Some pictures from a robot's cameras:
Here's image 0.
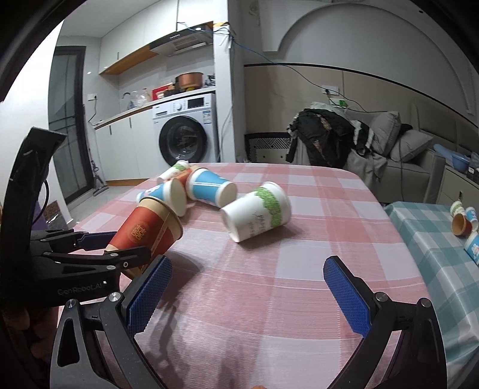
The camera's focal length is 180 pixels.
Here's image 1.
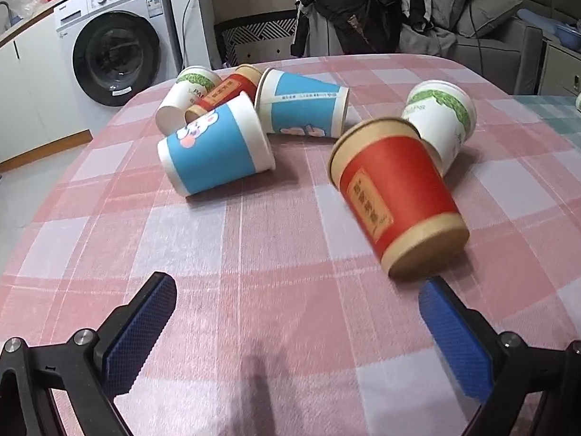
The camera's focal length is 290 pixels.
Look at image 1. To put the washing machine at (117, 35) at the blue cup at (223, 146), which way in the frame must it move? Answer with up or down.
down

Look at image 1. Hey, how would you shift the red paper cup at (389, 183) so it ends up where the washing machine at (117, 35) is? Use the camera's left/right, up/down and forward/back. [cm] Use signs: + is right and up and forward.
[-96.0, 78.5, 97.3]

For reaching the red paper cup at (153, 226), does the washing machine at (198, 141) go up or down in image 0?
down

